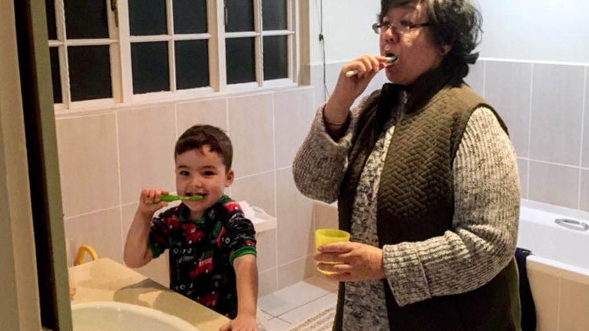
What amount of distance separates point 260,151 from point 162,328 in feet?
7.12

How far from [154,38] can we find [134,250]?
61.6 inches

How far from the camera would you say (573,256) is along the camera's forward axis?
11.2 feet

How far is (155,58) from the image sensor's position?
10.3ft

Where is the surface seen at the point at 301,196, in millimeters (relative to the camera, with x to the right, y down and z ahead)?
(38, 154, 3681)

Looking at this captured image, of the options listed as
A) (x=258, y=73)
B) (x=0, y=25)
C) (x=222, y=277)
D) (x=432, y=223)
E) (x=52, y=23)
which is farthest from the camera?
(x=258, y=73)

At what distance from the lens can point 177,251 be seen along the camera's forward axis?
1.70 meters

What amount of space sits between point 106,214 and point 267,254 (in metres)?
0.91

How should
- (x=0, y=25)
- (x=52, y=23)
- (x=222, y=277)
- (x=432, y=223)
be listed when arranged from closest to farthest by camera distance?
1. (x=0, y=25)
2. (x=432, y=223)
3. (x=222, y=277)
4. (x=52, y=23)

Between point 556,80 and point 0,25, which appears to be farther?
point 556,80

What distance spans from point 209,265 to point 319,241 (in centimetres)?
37

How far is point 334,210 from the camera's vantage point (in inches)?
144

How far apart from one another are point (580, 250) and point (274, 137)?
5.06ft

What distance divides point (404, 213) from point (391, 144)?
143 millimetres

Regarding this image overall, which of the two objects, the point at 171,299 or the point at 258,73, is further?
the point at 258,73

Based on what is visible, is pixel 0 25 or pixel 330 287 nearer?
pixel 0 25

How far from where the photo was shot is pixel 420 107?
1.46 metres

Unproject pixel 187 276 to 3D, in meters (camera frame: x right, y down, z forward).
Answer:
(-0.24, 0.25, 1.68)

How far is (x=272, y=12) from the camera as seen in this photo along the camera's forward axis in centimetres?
352

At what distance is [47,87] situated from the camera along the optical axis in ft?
1.45

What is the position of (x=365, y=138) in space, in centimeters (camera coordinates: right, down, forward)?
(15, -6, 155)

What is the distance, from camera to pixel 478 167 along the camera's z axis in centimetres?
135

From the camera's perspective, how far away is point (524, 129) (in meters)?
3.71
